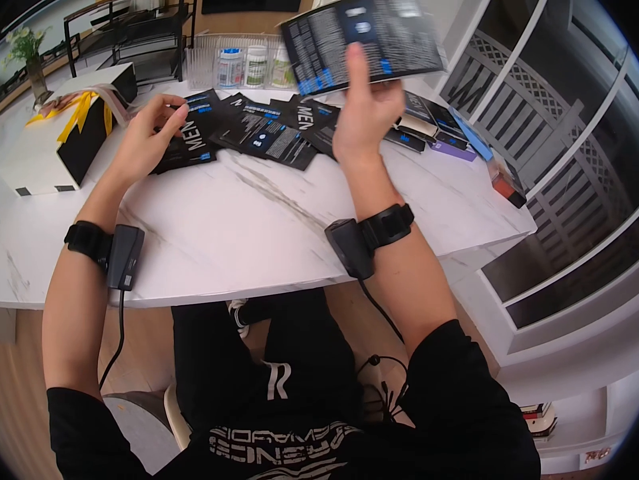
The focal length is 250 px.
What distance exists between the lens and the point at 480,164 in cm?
57.7

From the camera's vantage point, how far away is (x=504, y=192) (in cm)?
51.3

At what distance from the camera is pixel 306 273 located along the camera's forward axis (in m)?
0.287

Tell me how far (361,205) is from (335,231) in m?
0.044

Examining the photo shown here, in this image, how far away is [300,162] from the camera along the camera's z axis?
364 mm

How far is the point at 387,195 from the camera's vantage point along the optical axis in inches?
10.20

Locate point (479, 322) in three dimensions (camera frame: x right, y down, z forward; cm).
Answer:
(91.3, 46.1, 112.5)

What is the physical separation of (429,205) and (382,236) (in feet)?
0.645

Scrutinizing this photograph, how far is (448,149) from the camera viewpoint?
1.679 ft

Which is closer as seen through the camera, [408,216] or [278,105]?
[408,216]

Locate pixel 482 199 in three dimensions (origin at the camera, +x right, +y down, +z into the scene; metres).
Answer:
(0.379, -0.093, 0.477)

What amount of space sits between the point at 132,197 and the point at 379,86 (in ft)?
1.130

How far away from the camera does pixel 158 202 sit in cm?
27.5

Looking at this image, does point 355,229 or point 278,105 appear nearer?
point 355,229

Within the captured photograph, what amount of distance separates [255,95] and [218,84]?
90 mm

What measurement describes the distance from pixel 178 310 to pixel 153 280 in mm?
331

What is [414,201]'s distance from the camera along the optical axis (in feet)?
1.314

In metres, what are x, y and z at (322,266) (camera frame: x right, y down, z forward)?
(0.004, 0.032, 0.298)

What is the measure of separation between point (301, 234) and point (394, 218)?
4.63 inches

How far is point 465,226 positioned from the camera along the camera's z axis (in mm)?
399
